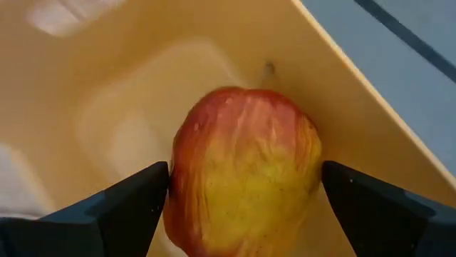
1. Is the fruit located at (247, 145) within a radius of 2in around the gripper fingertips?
Yes
